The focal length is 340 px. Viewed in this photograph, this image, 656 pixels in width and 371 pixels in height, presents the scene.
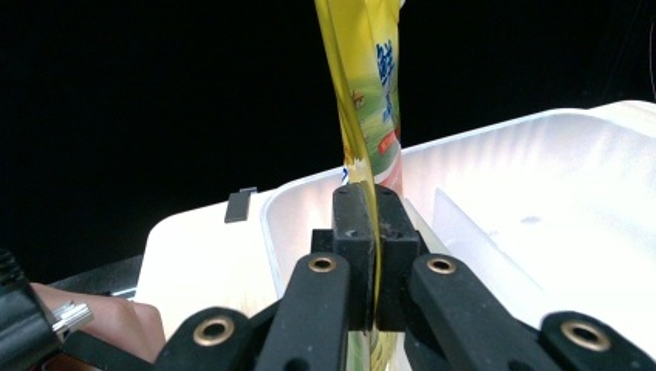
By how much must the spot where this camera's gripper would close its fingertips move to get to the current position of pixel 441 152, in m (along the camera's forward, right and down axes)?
(0.116, 0.069, -0.029)

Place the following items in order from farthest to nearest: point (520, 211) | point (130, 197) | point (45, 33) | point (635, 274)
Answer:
point (130, 197) → point (45, 33) → point (520, 211) → point (635, 274)

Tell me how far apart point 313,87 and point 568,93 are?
879mm

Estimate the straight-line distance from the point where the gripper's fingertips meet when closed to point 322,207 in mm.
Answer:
112

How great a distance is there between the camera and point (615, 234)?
235 mm

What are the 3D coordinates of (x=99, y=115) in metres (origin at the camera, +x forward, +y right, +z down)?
(0.711, -0.485, -0.150)

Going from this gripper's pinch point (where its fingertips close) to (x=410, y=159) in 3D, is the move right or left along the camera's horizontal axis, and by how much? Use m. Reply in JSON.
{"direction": "right", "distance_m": 0.047}

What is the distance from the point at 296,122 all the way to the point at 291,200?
2.157 ft

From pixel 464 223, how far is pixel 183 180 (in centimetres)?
76.5

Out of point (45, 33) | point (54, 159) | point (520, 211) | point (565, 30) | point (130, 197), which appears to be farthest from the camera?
point (565, 30)

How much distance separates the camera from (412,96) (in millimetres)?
923

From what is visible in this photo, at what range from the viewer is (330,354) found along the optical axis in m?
0.047

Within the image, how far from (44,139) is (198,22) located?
416mm

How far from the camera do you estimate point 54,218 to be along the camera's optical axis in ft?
2.673

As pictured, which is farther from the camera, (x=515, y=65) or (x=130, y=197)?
(x=515, y=65)

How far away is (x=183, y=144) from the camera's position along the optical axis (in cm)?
79.3

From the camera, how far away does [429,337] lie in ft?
0.214

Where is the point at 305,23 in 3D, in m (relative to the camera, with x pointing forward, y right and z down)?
(0.729, -0.048, -0.352)

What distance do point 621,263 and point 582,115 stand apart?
0.353ft

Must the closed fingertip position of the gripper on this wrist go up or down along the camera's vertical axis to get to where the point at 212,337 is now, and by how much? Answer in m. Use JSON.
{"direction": "down", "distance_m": 0.018}

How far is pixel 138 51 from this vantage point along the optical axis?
66.8 centimetres

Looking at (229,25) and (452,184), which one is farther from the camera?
(229,25)

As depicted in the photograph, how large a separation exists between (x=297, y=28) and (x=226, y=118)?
10.16 inches

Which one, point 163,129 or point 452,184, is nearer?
point 452,184

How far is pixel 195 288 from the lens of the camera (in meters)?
0.266

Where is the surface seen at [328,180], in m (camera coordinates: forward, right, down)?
(0.214, 0.001, -0.003)

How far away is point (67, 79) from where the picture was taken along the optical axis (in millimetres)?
661
